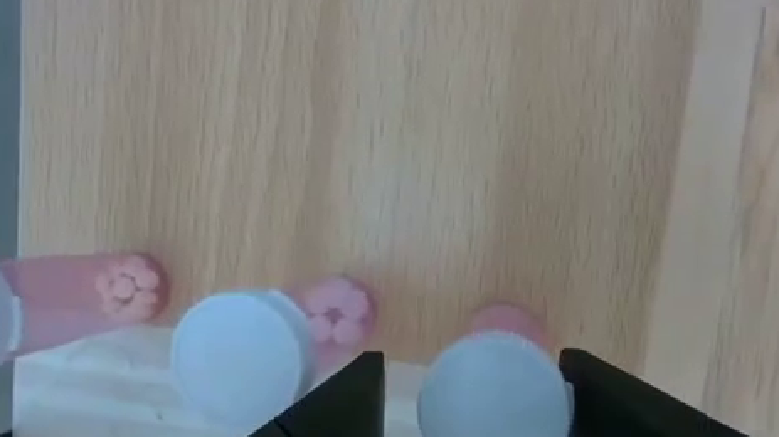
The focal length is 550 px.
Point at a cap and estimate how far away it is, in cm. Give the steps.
Position in the image: (241, 360)
Opposite edges: (184, 394), (303, 315)
Apparent span = √((303 - 184)² + (394 - 315)²) = 143 px
Real span ≈ 2.7 cm
Distance from the camera = focal length × real span / apparent span = 550 × 2.7 / 143 = 10.4 cm
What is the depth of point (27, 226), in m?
0.173
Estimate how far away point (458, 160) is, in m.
0.150
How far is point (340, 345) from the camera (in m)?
0.155
